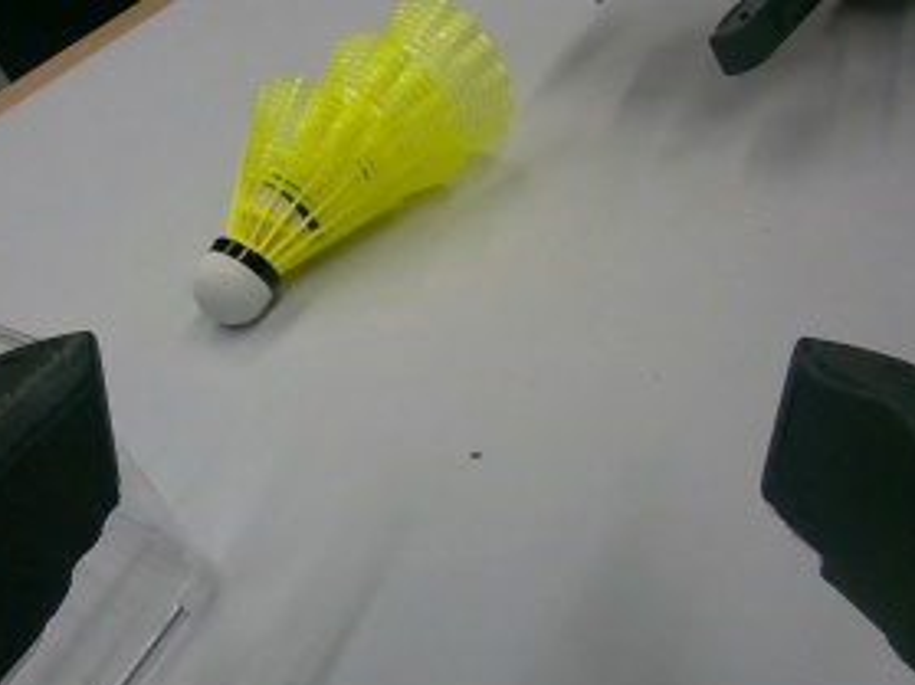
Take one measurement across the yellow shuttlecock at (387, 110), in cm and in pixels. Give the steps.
Real size ≈ 11.9 cm
Endpoints: (228, 224), (487, 40)
Size in pixels = √((487 − 228)² + (224 − 40)²) = 318 px
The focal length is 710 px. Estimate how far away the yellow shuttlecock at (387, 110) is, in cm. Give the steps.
Distance from the camera = focal length × real size / size in pixels = 710 × 11.9 / 318 = 26.6 cm
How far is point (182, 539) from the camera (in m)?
0.19
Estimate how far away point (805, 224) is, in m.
0.23
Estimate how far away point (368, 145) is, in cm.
24.8
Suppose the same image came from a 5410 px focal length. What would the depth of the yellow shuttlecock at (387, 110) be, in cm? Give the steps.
Distance from the camera = focal length × real size / size in pixels = 5410 × 11.9 / 318 = 202.4 cm
